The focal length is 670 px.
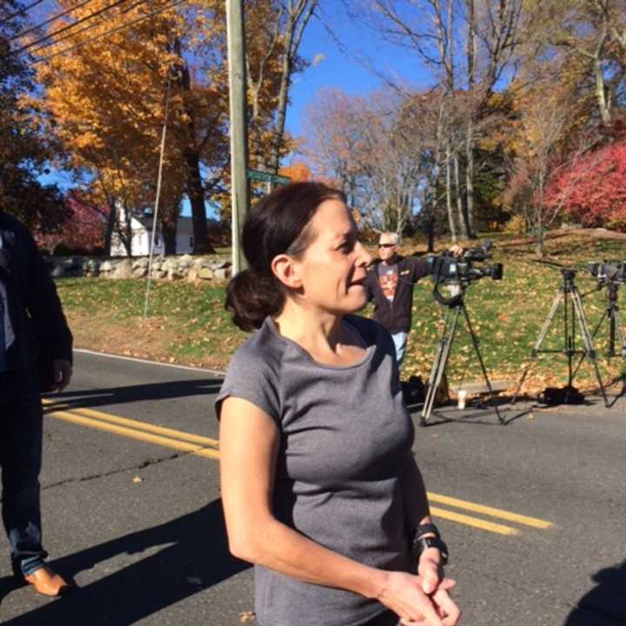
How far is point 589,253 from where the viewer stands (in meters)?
19.6

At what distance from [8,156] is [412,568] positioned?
2323cm

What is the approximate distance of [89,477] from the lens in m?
5.02

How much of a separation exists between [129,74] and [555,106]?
12352 millimetres

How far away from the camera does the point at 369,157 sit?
1812cm

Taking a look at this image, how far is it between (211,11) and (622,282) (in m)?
16.8

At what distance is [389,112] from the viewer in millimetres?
18750

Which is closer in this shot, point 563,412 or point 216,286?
point 563,412

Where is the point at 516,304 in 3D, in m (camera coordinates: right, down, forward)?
(3.99, -0.16, 13.23)

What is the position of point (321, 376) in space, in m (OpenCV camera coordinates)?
(0.02, 0.14, 1.52)

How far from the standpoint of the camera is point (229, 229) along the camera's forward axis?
138ft

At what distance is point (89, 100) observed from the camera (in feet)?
64.8

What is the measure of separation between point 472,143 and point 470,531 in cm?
1753

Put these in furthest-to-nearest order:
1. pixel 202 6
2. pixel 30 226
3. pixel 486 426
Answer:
pixel 30 226, pixel 202 6, pixel 486 426

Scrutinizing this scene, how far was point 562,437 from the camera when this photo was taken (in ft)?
20.2

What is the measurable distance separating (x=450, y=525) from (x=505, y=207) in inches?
938

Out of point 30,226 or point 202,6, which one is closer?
point 202,6

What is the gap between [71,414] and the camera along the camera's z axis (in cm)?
698

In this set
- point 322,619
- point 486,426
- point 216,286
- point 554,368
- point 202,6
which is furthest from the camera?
point 202,6

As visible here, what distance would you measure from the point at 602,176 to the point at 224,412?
69.3 ft

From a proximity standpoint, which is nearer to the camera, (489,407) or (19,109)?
(489,407)

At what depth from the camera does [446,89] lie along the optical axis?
19.2m

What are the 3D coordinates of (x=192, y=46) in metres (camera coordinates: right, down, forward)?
(-3.67, -8.11, 20.48)
